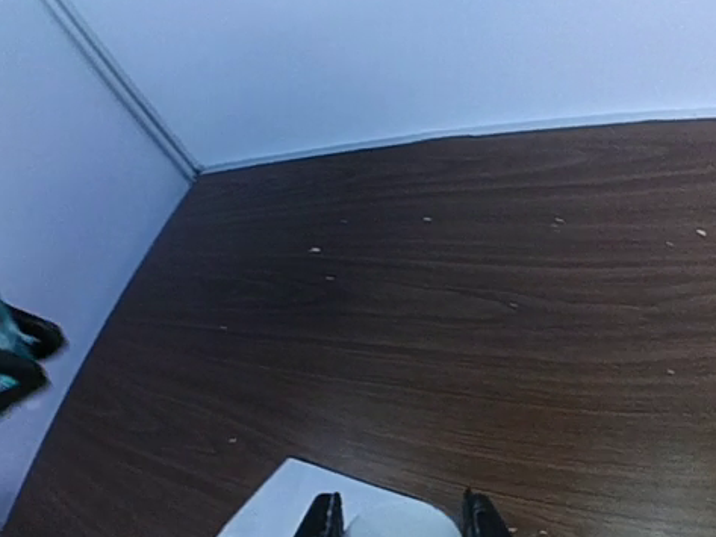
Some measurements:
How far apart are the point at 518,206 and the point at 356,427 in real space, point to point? 26.5 cm
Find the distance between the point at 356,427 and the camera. 42.7 cm
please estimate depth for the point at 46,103 68.5 cm
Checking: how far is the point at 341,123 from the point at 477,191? 25.7 cm
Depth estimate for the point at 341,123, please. 70.3 cm
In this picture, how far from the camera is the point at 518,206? 49.5 cm
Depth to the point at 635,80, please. 47.7 cm
